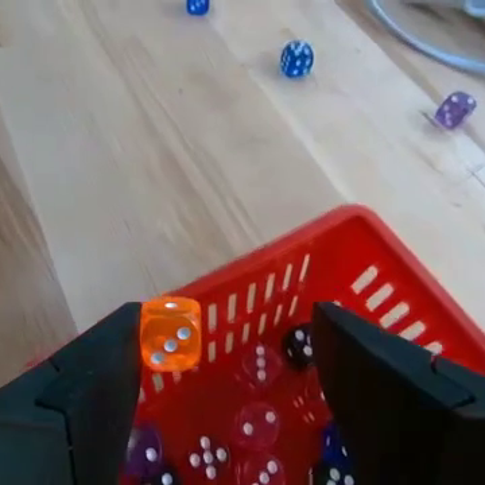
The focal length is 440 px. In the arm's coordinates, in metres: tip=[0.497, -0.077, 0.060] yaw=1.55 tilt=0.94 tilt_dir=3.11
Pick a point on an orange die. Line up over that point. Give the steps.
Orange die: pixel (171, 334)
Where the gripper would land: (220, 380)
Gap right in the image ≈ -0.016 m
Gap up in the image ≈ -0.008 m (measured parallel to the ground, though from here the point appears above the landing spot)
Image right, in the arm's axes = (cos(yaw), sin(yaw)) = (cos(1.55), sin(1.55)) = (0.021, 1.000)
Image up, in the arm's axes = (-sin(yaw), cos(yaw)) = (-1.000, 0.021)
Move = gap right × image right + gap up × image up = -0.016 × (0.021, 1.000) + (-0.008) × (-1.000, 0.021) = (0.008, -0.016) m
Target = tip + move = (0.497, -0.077) + (0.008, -0.016) = (0.505, -0.093) m
Distance to move = √(0.008² + (-0.016)²) = 0.018 m
Already lined up (within 0.02 m)? 0.018 < 0.02, so yes
